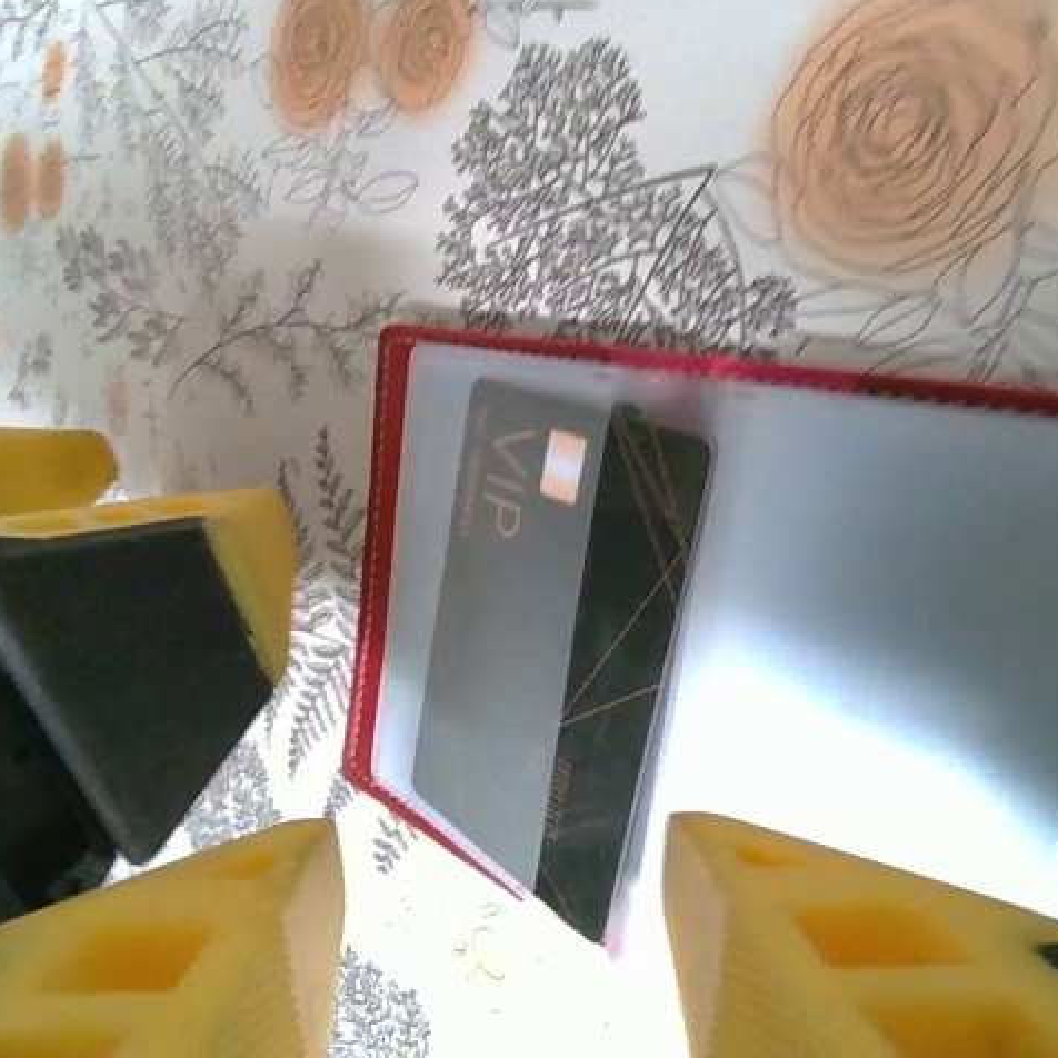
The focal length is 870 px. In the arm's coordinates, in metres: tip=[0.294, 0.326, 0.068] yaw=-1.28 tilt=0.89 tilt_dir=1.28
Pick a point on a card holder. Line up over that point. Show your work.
Card holder: at (845, 614)
Going straight down, the gripper lands at: (760, 754)
Error right in the picture ≈ 0.013 m
Error up in the picture ≈ 0.022 m
Picture right, in the arm's axes = (cos(yaw), sin(yaw)) = (cos(-1.28), sin(-1.28)) = (0.287, -0.958)
Picture up, in the arm's axes = (-sin(yaw), cos(yaw)) = (0.958, 0.287)
Move = error right · picture right + error up · picture up = 0.013 · (0.287, -0.958) + 0.022 · (0.958, 0.287) = (0.025, -0.006) m
New position = tip + move = (0.294, 0.326) + (0.025, -0.006) = (0.319, 0.320) m
Length of the move = √(0.025² + (-0.006)²) = 0.026 m
Lined up before moving (within 0.02 m)? 0.026 ≥ 0.02, so no
